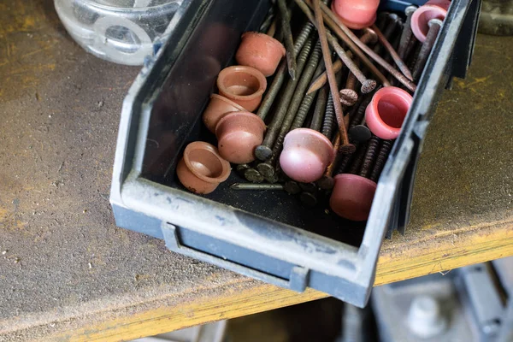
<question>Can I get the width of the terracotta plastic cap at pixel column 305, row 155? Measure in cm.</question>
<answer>2.1</answer>
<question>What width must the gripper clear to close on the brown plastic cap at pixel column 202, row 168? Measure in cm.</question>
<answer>1.9</answer>
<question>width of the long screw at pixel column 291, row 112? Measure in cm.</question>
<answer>0.8</answer>
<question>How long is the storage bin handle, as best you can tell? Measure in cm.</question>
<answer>5.4</answer>
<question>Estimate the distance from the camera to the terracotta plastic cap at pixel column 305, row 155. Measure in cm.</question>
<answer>33.7</answer>
